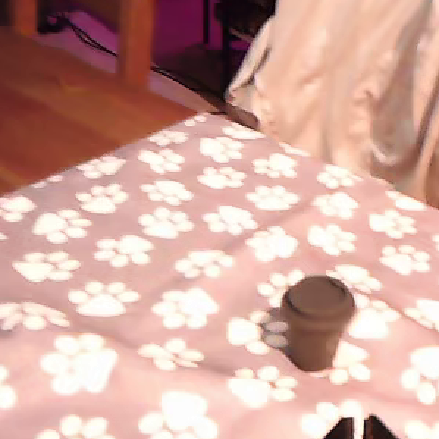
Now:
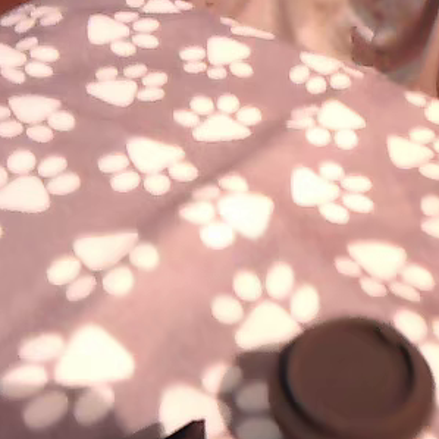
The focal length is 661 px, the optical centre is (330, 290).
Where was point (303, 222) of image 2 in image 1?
[312, 253]
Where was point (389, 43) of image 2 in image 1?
[395, 163]
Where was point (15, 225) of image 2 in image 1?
[159, 243]
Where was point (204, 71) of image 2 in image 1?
[267, 173]
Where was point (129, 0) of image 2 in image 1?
[225, 130]
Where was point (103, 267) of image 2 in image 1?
[204, 265]
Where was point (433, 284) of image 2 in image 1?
[380, 287]
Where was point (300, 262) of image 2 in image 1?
[307, 271]
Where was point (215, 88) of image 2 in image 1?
[271, 182]
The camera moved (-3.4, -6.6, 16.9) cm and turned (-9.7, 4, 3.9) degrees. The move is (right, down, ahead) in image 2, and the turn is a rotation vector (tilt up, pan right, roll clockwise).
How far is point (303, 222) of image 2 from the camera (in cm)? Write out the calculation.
Match in image 1: (312, 253)
Lens distortion: small
Corrected for the turn = (312, 253) rotated by (9.7, -4, -3.9) degrees = (258, 141)
Disparity in y = 141 - 222 = -81 px
Pixels from centre = 141 - 290 = -149 px
Depth = (focal length * move down - pixels from centre * move ahead) / disparity = (661 * (-6.6) - (-149) * 16.9) / (-81) = (-4362.6 - (-2518.1)) / (-81) = -1844.5 / (-81) = 22.8 cm
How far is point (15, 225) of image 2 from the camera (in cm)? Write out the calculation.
Match in image 1: (159, 243)
Lens distortion: small
Corrected for the turn = (159, 243) rotated by (9.7, -4, -3.9) degrees = (97, 140)
Disparity in y = 140 - 225 = -85 px
Pixels from centre = 140 - 290 = -150 px
Depth = (focal length * move down - pixels from centre * move ahead) / disparity = (661 * (-6.6) - (-150) * 16.9) / (-85) = (-4362.6 - (-2535)) / (-85) = -1827.6 / (-85) = 21.5 cm
